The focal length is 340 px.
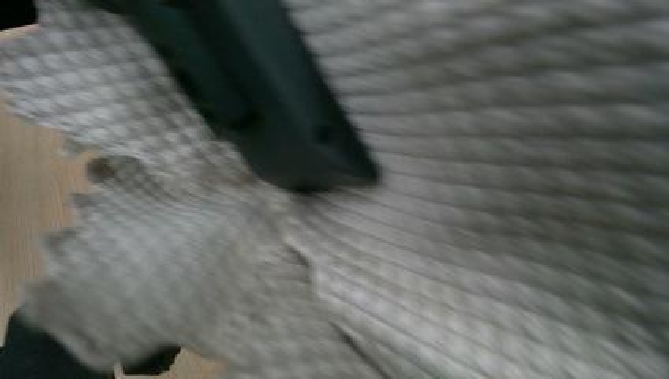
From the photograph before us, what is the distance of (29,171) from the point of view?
0.764 ft

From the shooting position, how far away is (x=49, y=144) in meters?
0.249

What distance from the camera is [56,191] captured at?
0.222 m

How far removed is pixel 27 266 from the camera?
0.623 ft

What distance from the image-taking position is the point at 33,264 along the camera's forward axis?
0.624 feet

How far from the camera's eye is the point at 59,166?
0.774 feet
